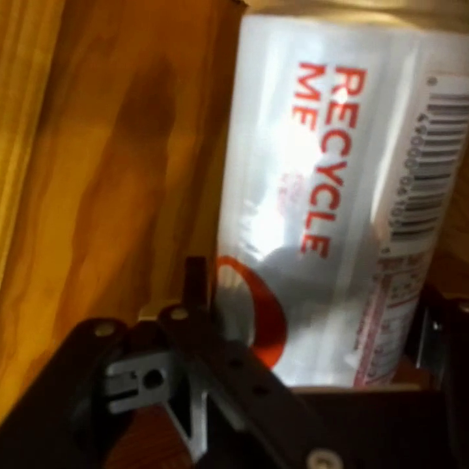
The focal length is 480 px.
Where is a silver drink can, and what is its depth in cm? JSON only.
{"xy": [339, 182], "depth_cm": 11.0}
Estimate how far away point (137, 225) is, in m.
0.26
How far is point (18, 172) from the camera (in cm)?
18.8
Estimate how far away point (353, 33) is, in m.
0.10
